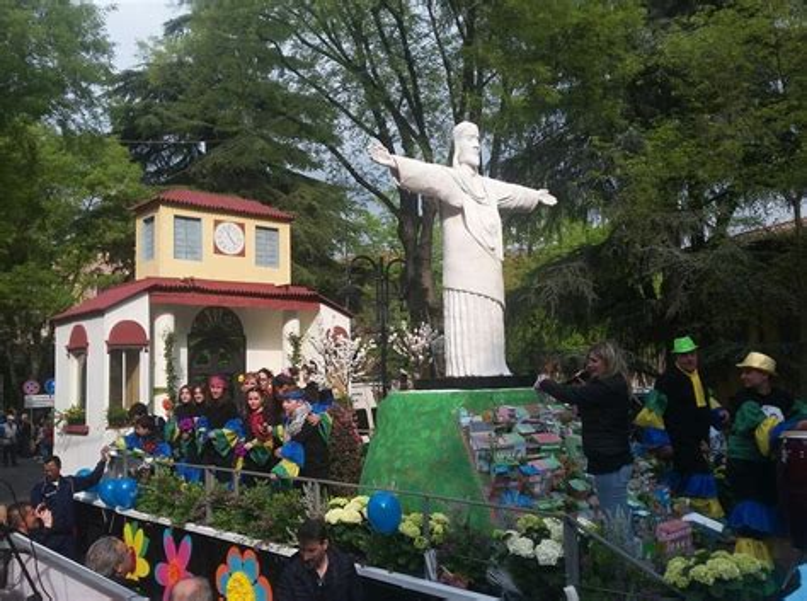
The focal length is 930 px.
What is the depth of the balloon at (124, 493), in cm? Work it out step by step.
Edges: (126, 477), (126, 509)
Actual span ≈ 30.5 cm
Span in pixels = 509 − 477 = 32 px
Distance from the camera = focal length × actual span / span in pixels = 930 × 30.5 / 32 = 886.4 cm
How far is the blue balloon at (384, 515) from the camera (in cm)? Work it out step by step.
Edges: (384, 490), (384, 534)
Actual span ≈ 28.0 cm
Span in pixels = 534 − 490 = 44 px
Distance from the camera = focal length × actual span / span in pixels = 930 × 28.0 / 44 = 591.8 cm
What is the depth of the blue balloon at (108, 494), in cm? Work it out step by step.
Edges: (108, 477), (108, 507)
Actual span ≈ 28.9 cm
Span in pixels = 507 − 477 = 30 px
Distance from the camera = focal length × actual span / span in pixels = 930 × 28.9 / 30 = 895.9 cm
